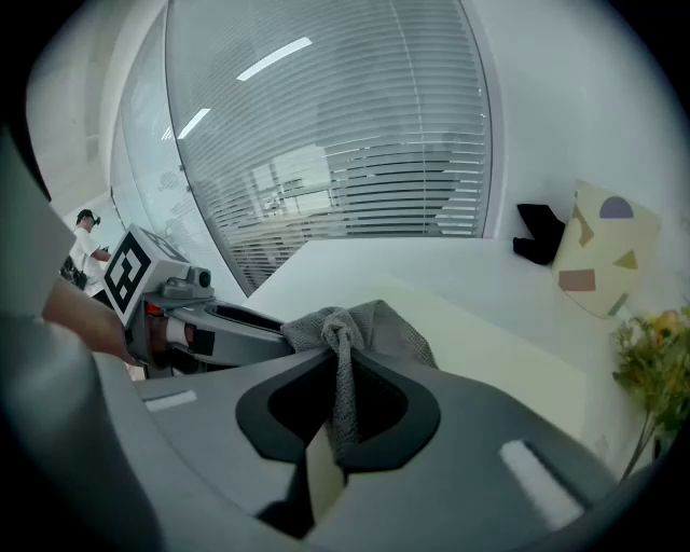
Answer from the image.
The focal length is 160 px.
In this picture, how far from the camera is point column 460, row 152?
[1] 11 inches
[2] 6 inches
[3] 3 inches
[1]

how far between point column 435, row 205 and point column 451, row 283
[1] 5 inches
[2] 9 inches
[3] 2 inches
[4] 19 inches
[2]

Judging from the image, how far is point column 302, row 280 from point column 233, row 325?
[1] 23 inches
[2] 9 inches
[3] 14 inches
[2]

